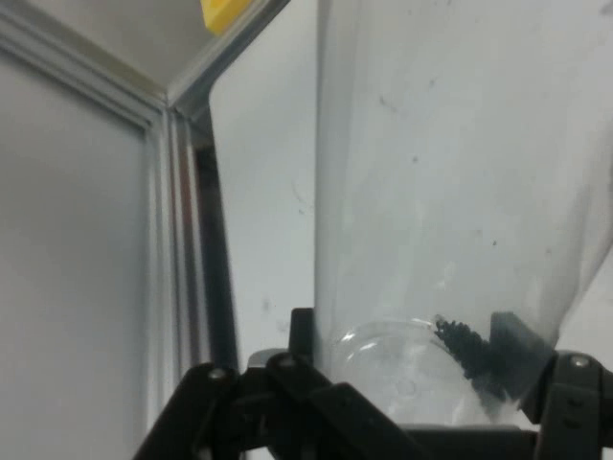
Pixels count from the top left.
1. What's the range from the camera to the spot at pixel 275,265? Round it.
approximately 56 cm
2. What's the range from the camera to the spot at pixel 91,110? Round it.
approximately 94 cm
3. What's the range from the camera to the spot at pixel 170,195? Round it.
approximately 87 cm
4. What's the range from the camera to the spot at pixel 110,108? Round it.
approximately 97 cm
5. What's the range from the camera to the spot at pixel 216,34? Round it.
approximately 102 cm
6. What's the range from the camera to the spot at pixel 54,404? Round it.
approximately 60 cm
